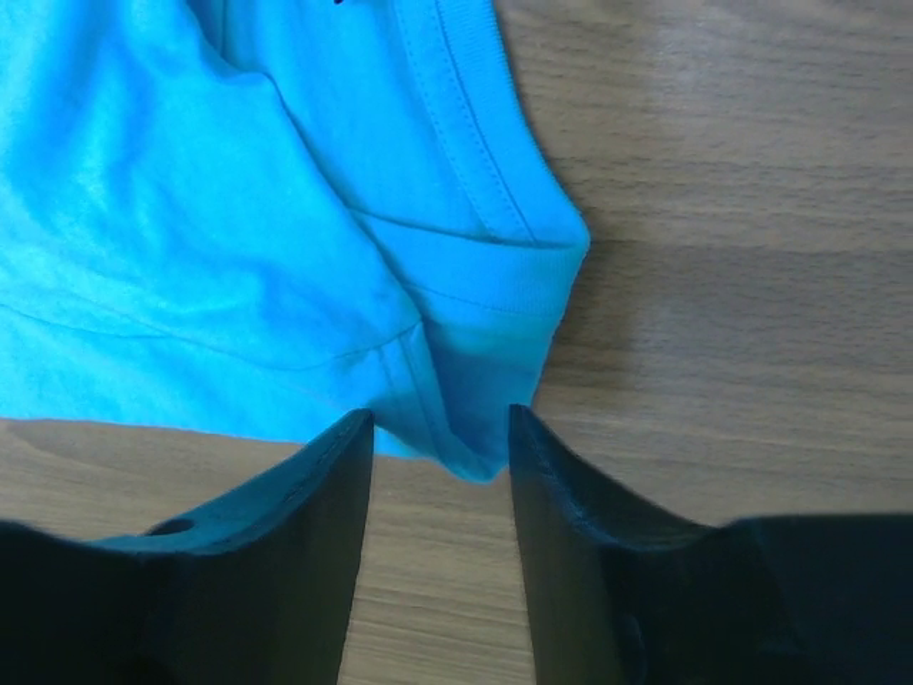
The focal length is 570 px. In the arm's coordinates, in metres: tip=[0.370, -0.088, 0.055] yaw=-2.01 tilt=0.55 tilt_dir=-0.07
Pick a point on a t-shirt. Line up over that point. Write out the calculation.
T-shirt: at (287, 214)
Where the gripper would land: (453, 393)
Offset right in the picture ≈ -0.045 m
Offset up in the picture ≈ 0.051 m
Picture right, in the arm's axes = (cos(yaw), sin(yaw)) = (cos(-2.01), sin(-2.01)) = (-0.425, -0.905)
Picture up, in the arm's axes = (-sin(yaw), cos(yaw)) = (0.905, -0.425)
Move = offset right · picture right + offset up · picture up = -0.045 · (-0.425, -0.905) + 0.051 · (0.905, -0.425) = (0.065, 0.019) m
New position = tip + move = (0.370, -0.088) + (0.065, 0.019) = (0.435, -0.069) m
Length of the move = √(0.065² + 0.019²) = 0.068 m
Already lined up (within 0.02 m)? 0.068 ≥ 0.02, so no
